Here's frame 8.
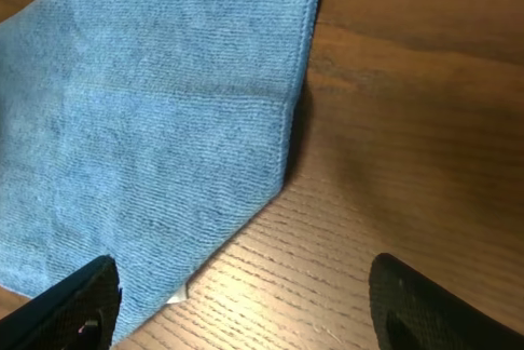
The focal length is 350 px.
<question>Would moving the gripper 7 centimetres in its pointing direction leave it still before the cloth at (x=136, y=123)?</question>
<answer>Yes</answer>
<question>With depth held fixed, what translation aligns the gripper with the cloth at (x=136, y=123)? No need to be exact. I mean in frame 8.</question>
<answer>Left: 6 centimetres, up: 1 centimetre</answer>
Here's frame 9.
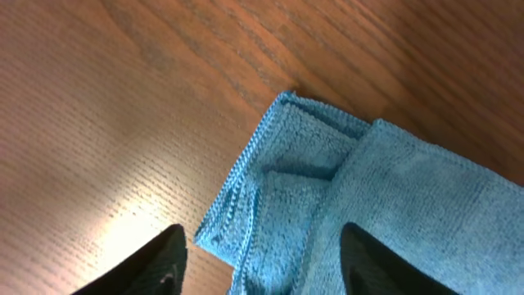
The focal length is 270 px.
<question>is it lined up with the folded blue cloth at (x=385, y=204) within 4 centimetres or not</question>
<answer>No</answer>
